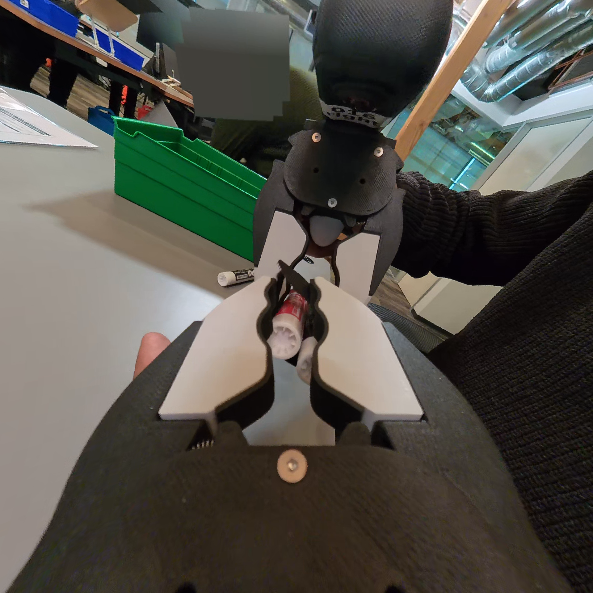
From the camera, the point at 90,26 is more distant than the point at 553,391 by one thousand six hundred nine millimetres.
Relative to the camera, the point at 358,265 sits at a depth of one hundred sixty-four millimetres.
Of the point at 100,197 and the point at 244,317, the more remote from the camera is the point at 100,197.
The depth of the point at 519,439 is one hundred eighty-one millimetres.
The point at 246,401 is at a depth of sixty-eight millimetres.
The vector from the point at 553,391 to the point at 358,265 has a length of one hundred seventy-three millimetres.
